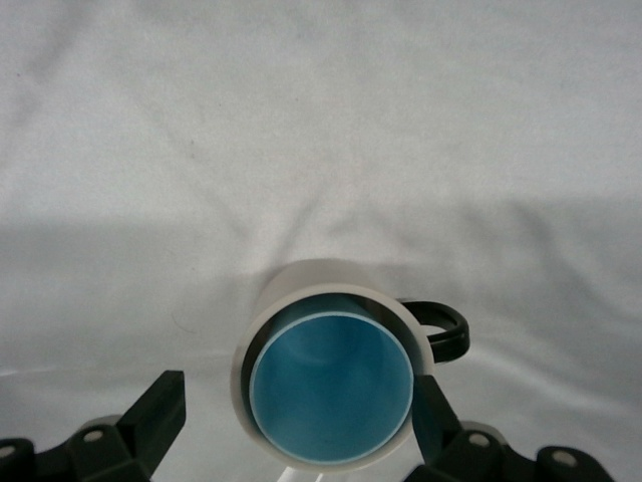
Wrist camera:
**Range to the point at 190,51?**
0.228 m.

**Can you see a white mug? Answer yes or no.**
Yes.

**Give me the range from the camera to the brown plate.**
Brown plate not found.

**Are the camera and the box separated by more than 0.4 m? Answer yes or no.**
No box in view.

